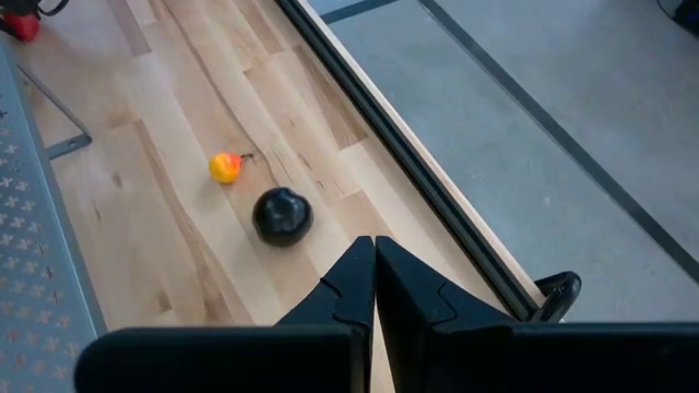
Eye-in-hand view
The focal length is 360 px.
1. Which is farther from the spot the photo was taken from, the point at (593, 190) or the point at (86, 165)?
It's the point at (593, 190).
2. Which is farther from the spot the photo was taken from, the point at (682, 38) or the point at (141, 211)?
It's the point at (682, 38).
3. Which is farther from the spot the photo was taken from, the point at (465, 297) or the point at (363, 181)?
It's the point at (363, 181).
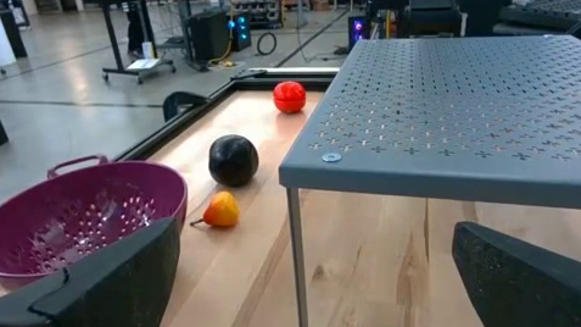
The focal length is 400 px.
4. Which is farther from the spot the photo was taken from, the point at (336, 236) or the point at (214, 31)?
It's the point at (214, 31).
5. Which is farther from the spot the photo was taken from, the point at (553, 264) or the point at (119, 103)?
It's the point at (119, 103).
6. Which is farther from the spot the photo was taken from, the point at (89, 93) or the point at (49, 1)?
It's the point at (49, 1).
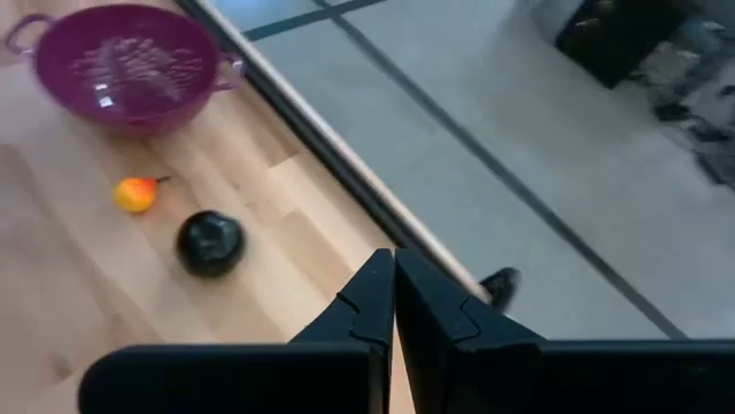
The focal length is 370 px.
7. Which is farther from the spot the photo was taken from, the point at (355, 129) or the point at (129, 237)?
It's the point at (355, 129).
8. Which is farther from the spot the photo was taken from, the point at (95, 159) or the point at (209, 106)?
It's the point at (209, 106).
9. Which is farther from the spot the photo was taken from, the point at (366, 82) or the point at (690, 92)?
It's the point at (690, 92).
